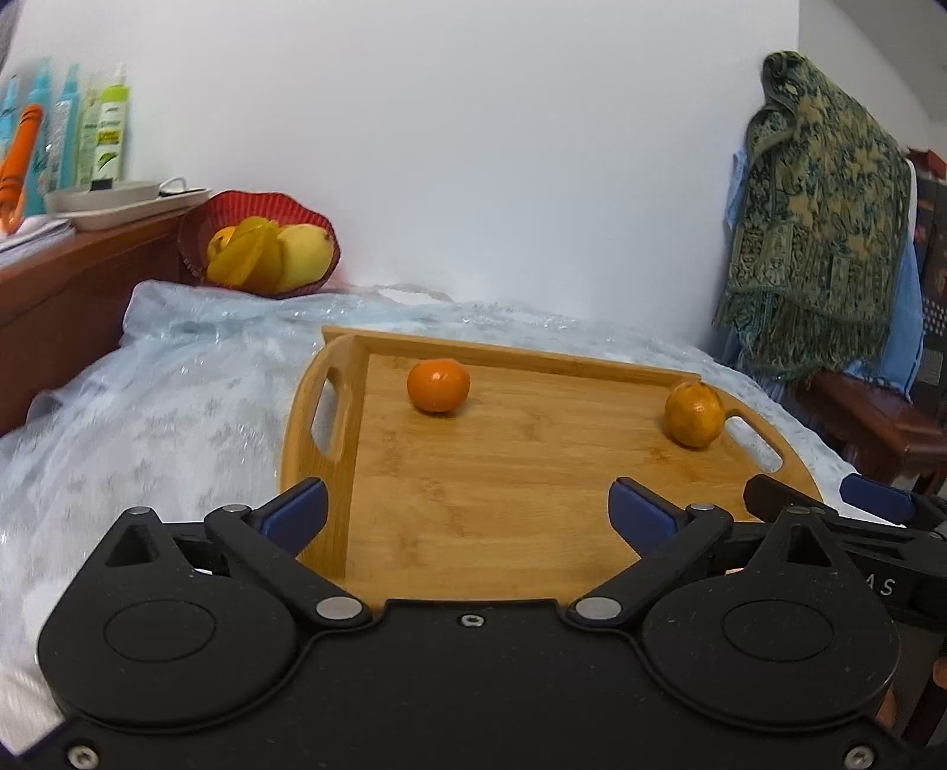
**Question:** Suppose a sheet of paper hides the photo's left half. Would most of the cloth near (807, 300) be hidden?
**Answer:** No

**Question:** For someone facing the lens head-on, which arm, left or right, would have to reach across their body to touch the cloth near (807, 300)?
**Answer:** Right

